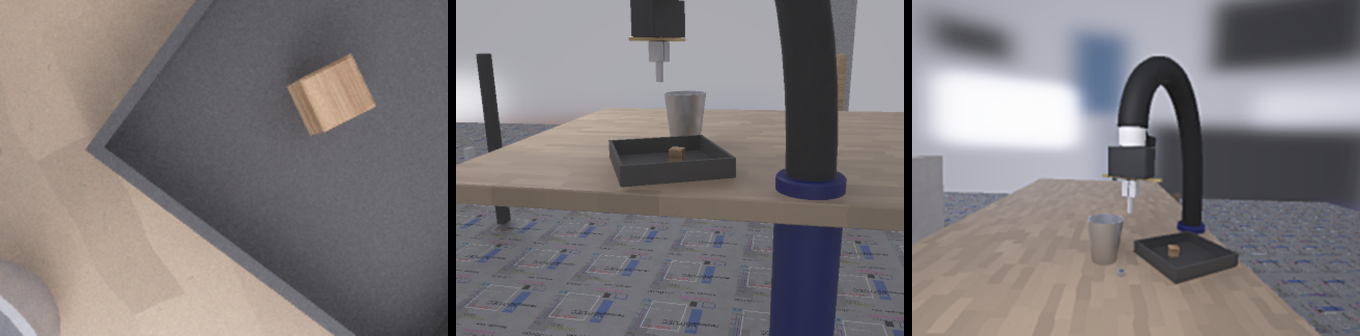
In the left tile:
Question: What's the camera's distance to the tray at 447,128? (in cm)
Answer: About 27.1 centimeters.

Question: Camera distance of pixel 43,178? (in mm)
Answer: About 251 millimeters.

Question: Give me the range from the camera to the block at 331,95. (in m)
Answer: About 0.241 meters.

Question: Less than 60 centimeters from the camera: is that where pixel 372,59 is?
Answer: Yes.

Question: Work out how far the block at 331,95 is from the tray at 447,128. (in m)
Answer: About 0.061 meters.

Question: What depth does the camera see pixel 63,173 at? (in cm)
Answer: About 25.2 centimeters.

